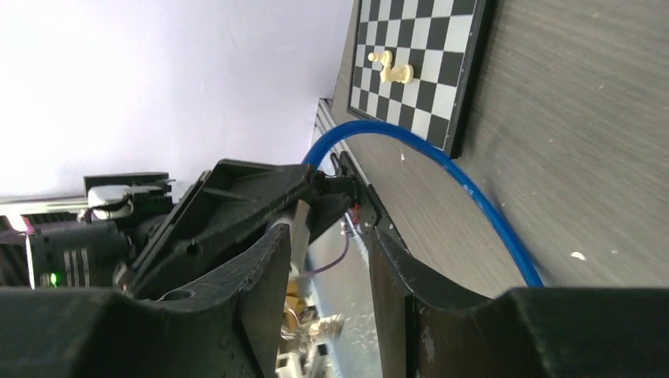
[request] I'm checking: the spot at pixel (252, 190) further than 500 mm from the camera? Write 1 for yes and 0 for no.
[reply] 0
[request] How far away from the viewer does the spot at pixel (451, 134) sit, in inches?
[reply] 15 in
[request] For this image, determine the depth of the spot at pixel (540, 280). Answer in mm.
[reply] 301 mm
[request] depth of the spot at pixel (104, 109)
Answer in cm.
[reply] 72 cm
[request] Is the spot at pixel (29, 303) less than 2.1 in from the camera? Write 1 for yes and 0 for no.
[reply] 1
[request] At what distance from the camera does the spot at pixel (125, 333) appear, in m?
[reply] 0.04 m
